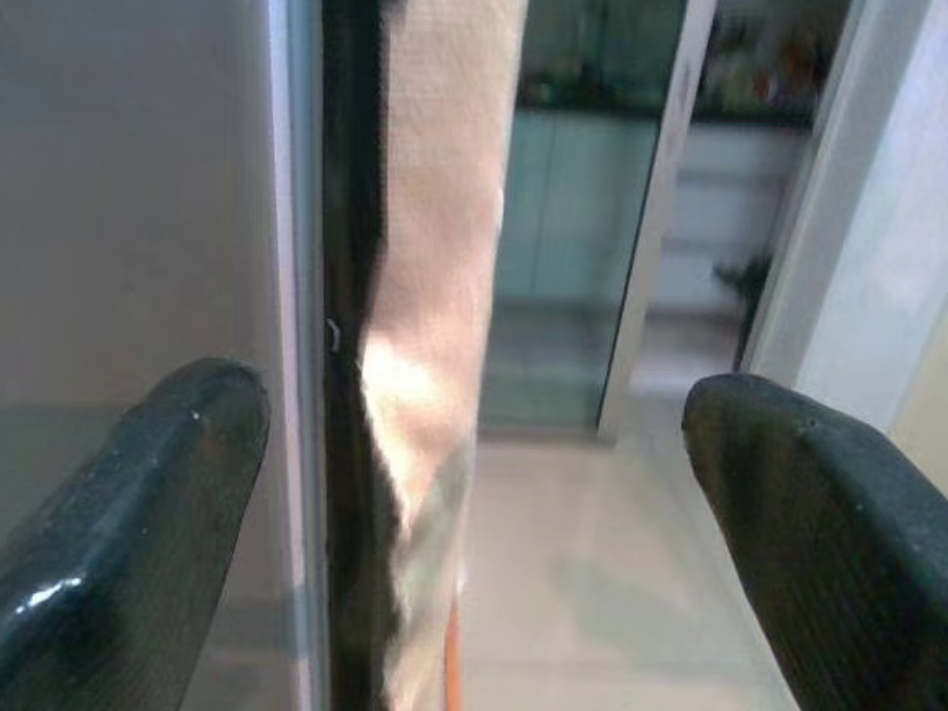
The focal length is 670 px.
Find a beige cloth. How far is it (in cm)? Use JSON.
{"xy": [455, 33], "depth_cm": 10.9}
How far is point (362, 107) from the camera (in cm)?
10.7
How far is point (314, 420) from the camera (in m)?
0.13
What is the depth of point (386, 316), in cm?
12.5
